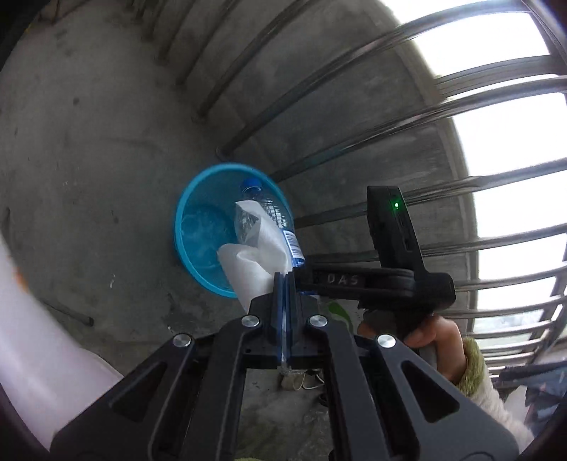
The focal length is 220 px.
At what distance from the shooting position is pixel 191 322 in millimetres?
503

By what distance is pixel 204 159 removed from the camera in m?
0.595

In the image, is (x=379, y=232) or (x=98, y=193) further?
(x=98, y=193)

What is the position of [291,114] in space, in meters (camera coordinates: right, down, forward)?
(0.021, -0.311, 0.547)

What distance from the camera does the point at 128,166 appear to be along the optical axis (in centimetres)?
44.1

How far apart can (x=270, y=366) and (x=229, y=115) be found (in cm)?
75.8

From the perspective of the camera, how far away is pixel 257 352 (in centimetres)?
6.9

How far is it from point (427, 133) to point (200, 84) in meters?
0.658

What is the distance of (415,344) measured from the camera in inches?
4.74

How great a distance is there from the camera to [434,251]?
1.577ft

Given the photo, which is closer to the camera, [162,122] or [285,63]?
[285,63]

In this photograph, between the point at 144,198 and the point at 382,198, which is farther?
the point at 144,198

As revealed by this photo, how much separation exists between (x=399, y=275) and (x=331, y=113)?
0.475 meters

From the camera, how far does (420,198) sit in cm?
39.8

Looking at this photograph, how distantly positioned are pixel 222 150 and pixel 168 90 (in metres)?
0.286

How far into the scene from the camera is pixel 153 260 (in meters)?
0.465

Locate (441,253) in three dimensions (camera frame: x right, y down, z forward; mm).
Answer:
(417, 72, 467)
